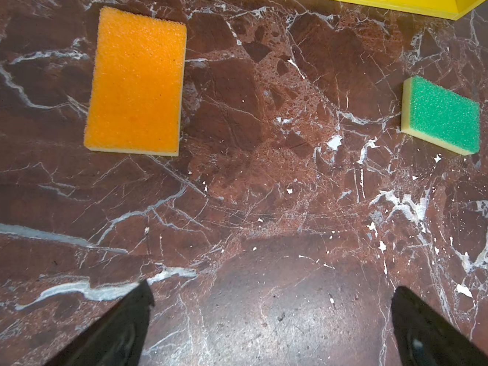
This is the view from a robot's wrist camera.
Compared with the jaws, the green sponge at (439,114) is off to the right.
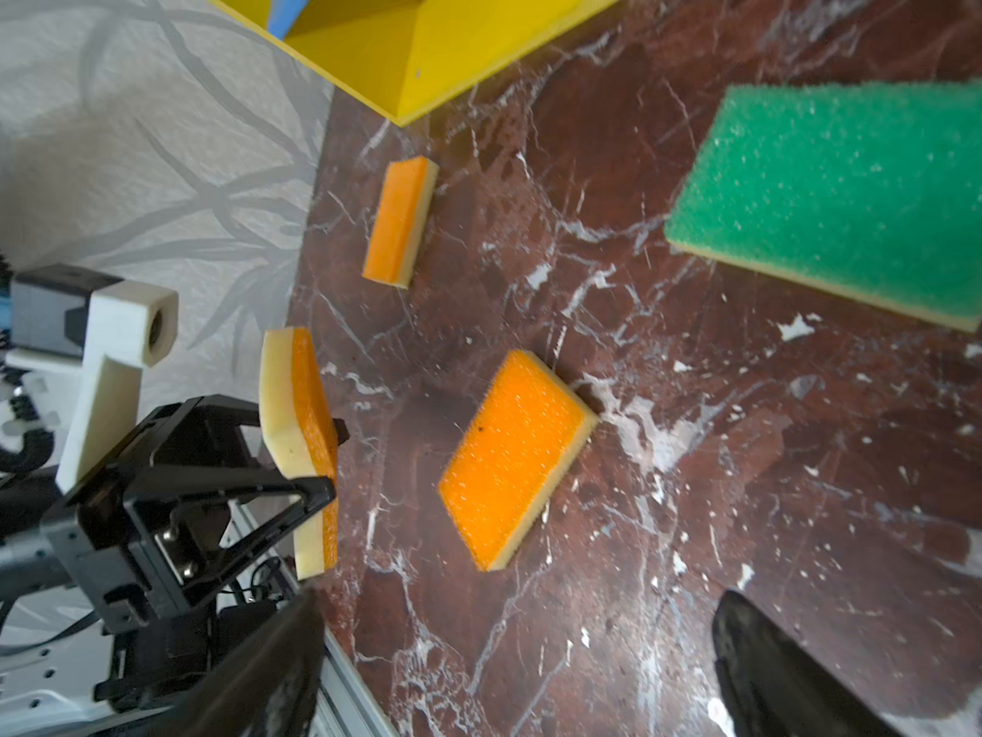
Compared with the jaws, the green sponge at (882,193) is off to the right.
